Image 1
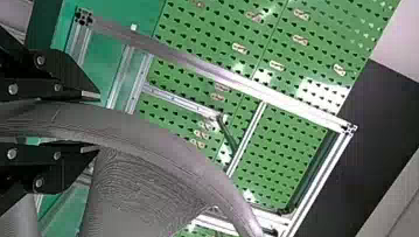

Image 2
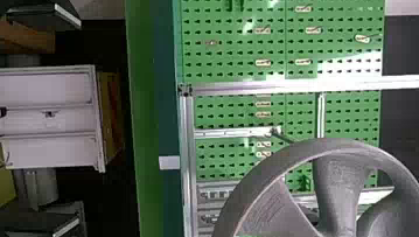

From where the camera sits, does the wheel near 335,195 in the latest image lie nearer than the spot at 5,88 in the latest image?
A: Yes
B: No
A: Yes
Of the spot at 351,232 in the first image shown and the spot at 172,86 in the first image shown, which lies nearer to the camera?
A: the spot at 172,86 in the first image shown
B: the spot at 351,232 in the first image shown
A: the spot at 172,86 in the first image shown
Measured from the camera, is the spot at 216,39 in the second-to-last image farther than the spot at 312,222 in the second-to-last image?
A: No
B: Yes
A: No
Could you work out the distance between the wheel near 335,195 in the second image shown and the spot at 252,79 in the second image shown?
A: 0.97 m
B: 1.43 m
A: 0.97 m
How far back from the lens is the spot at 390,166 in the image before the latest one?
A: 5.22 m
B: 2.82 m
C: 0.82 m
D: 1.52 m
D: 1.52 m
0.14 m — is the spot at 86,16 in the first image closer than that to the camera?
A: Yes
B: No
B: No
